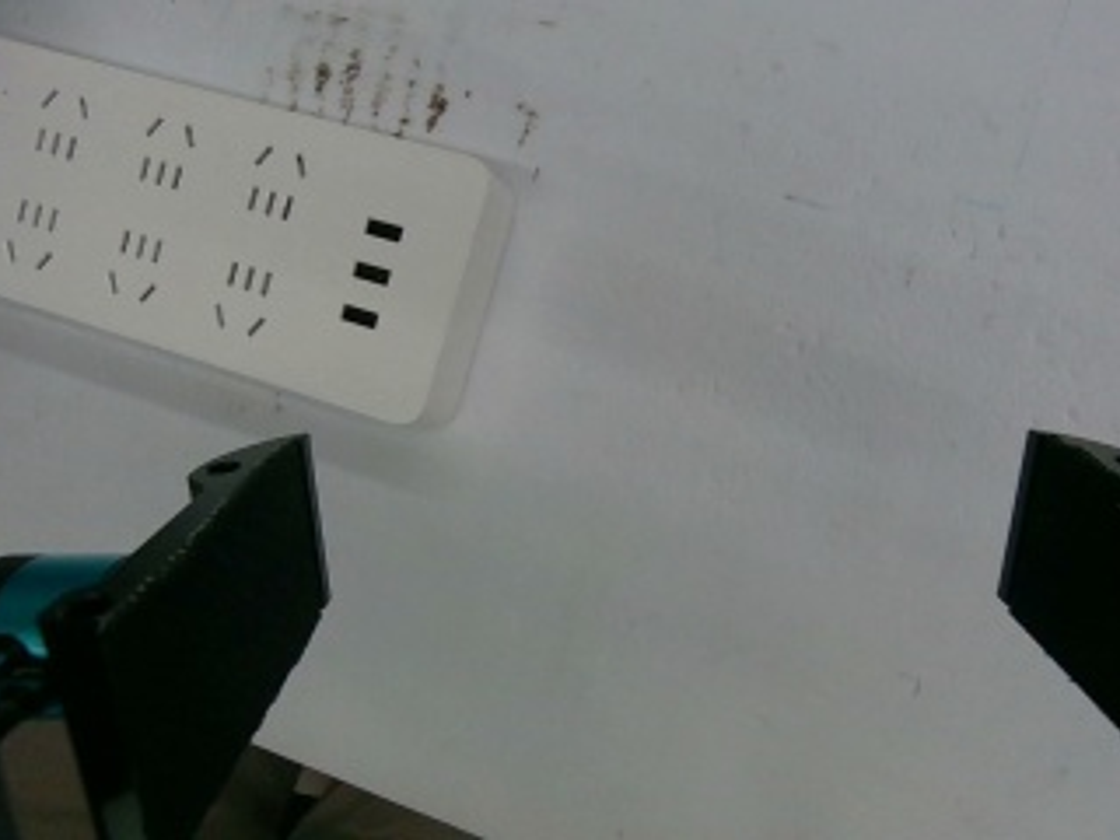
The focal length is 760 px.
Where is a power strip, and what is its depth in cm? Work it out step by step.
Pixel: (194, 211)
Edge pixels: (165, 349), (229, 94)
Apparent size = √((229 - 165)² + (349 - 94)²) = 263 px
True size ≈ 8.6 cm
Depth = focal length × true size / apparent size = 760 × 8.6 / 263 = 24.9 cm
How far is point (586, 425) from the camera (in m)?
0.254
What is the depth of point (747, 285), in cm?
24.5
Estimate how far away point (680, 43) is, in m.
0.249
